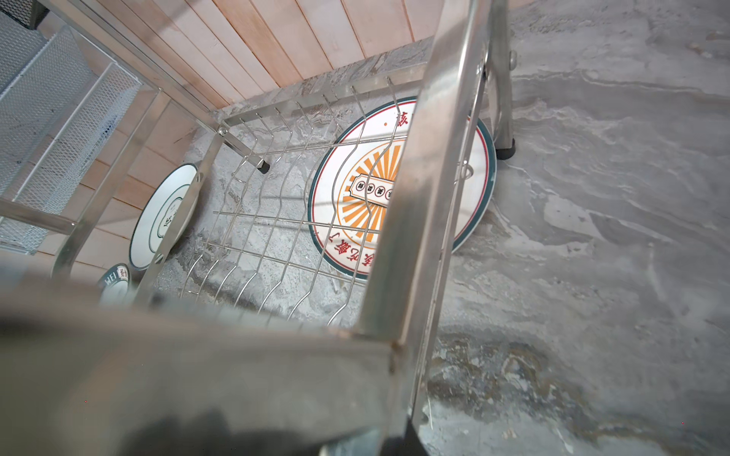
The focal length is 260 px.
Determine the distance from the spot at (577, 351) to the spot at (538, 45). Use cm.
24.0

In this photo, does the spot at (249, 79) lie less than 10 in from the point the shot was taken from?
nope

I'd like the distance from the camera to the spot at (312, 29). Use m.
0.381

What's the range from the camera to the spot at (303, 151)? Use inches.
13.8

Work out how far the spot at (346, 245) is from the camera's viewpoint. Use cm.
25.4

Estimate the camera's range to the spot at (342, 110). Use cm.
34.3

